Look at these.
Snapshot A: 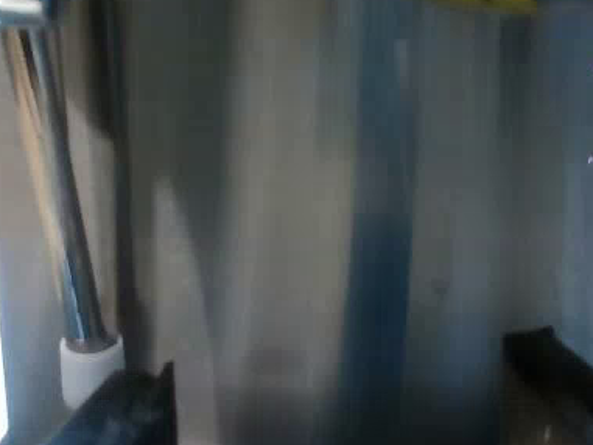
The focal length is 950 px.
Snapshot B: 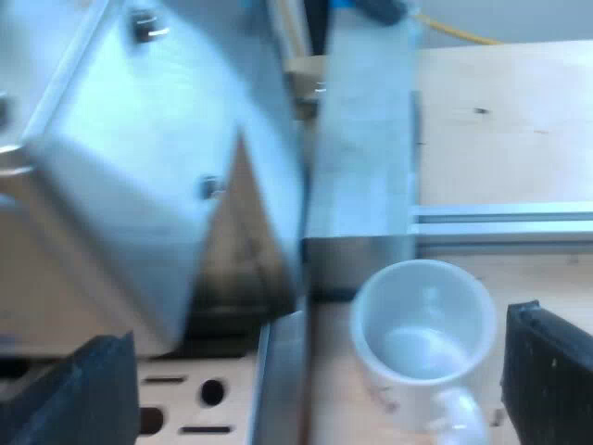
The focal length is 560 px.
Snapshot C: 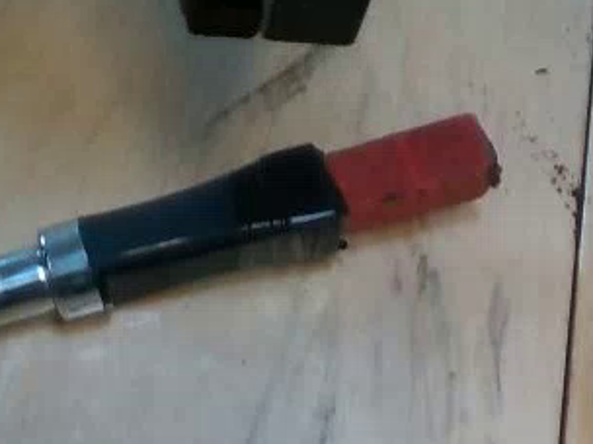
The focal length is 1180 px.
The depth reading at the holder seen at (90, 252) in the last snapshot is 31.4cm.
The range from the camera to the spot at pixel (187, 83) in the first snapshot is 17.6cm.
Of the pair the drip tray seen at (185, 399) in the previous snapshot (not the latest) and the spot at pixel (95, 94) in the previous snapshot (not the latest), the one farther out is the drip tray seen at (185, 399) in the previous snapshot (not the latest).
